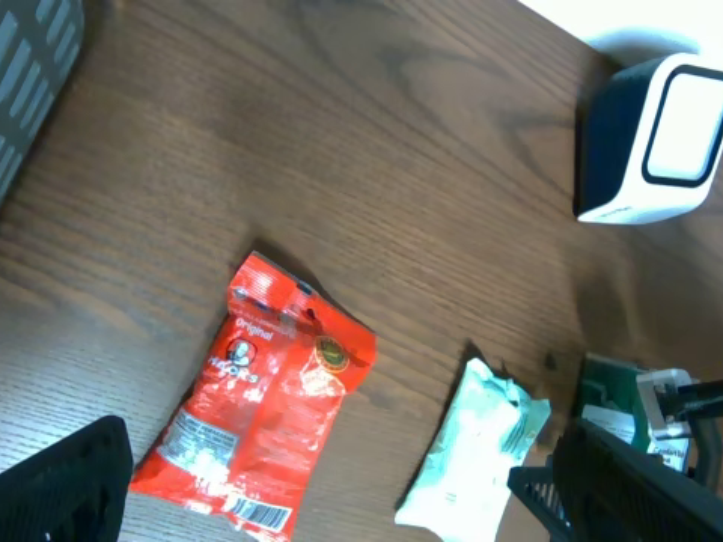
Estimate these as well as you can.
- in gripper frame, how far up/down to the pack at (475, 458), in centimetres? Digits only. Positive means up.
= -22.7
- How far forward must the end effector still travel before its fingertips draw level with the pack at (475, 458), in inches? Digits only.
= 8.2
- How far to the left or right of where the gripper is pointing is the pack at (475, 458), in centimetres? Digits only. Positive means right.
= +10.7
